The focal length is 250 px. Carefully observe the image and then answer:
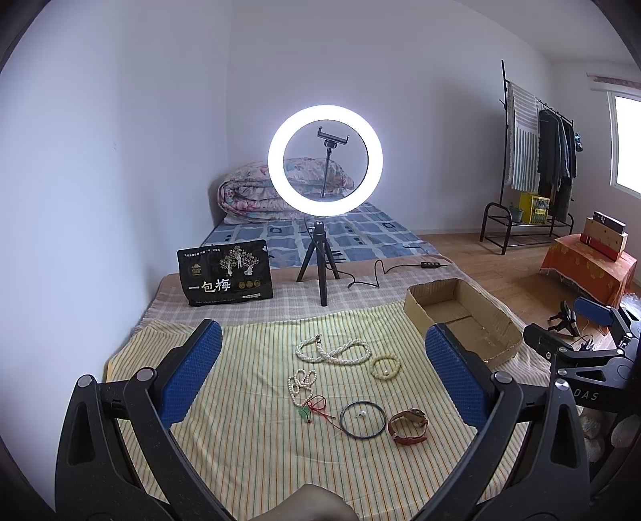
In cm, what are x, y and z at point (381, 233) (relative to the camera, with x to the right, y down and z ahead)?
(28.2, -9.3, 114.4)

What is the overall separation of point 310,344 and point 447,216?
79.05 inches

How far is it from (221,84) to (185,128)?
2.438 ft

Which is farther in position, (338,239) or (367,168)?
(338,239)

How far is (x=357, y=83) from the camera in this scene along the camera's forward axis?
58.98 inches

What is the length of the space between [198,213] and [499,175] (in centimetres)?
256.2

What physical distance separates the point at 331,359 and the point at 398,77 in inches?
77.66

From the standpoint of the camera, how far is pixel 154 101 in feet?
1.737

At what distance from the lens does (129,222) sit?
484 mm

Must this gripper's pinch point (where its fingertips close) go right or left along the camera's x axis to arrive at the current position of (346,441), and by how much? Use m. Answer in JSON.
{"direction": "right", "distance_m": 0.036}

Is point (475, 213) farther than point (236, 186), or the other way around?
point (475, 213)

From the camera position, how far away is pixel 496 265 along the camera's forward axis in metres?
1.465

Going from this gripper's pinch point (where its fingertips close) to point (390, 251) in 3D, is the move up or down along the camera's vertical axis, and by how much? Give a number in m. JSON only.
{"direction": "up", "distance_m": 0.042}

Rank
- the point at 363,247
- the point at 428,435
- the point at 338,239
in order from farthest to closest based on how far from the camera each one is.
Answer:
the point at 338,239, the point at 363,247, the point at 428,435

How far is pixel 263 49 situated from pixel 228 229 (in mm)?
1355

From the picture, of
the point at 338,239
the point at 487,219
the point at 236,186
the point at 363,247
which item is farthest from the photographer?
the point at 487,219

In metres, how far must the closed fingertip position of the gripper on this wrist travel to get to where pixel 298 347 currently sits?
0.355

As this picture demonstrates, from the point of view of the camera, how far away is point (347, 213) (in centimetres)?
147.3

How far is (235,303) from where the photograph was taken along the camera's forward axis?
1.934 feet

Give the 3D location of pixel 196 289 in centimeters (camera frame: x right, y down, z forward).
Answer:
(-31.3, 9.1, 55.6)

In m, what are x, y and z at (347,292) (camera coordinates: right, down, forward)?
(0.069, 0.104, 0.642)

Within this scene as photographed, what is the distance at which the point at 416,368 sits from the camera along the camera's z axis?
391 mm

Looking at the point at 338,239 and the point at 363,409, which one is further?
the point at 338,239

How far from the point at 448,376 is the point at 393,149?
6.313 ft

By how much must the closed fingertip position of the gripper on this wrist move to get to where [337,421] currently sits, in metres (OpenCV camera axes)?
(0.023, 0.216, 0.175)

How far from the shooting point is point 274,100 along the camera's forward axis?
58.40 inches

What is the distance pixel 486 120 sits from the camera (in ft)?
5.471
